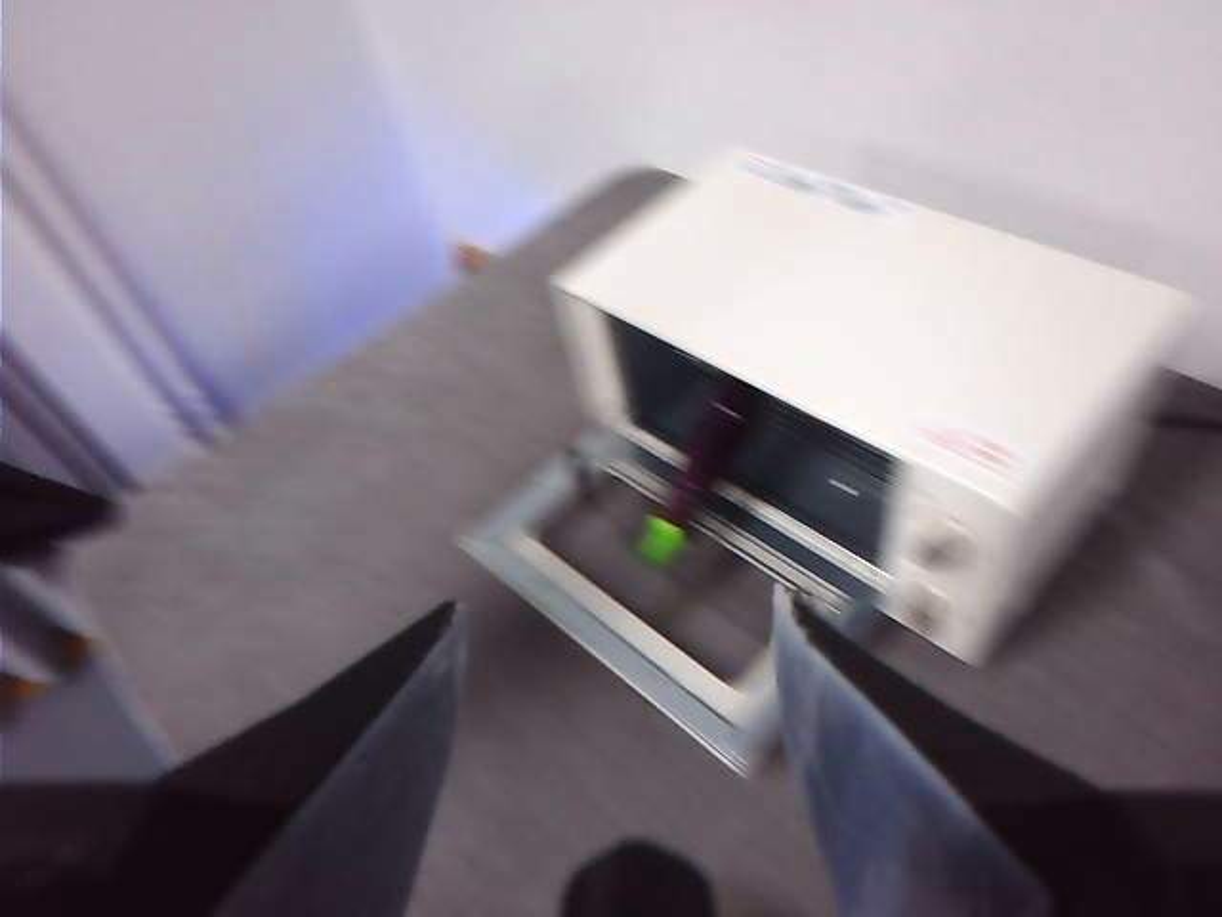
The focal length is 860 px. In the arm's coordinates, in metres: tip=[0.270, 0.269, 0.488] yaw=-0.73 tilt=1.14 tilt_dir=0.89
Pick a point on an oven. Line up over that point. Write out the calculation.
Oven: pixel (898, 363)
Where the gripper would land: below the image
Gap right in the image ≈ 0.138 m
Gap up in the image ≈ 0.322 m
Image right, in the arm's axes = (cos(yaw), sin(yaw)) = (cos(-0.73), sin(-0.73)) = (0.745, -0.667)
Image up, in the arm's axes = (-sin(yaw), cos(yaw)) = (0.667, 0.745)
Move = gap right × image right + gap up × image up = 0.138 × (0.745, -0.667) + 0.322 × (0.667, 0.745) = (0.318, 0.148) m
New position = tip + move = (0.270, 0.269) + (0.318, 0.148) = (0.588, 0.417) m
Length of the move = √(0.318² + 0.148²) = 0.351 m
Lined up already (within 0.02 m)? 0.351 ≥ 0.02, so no
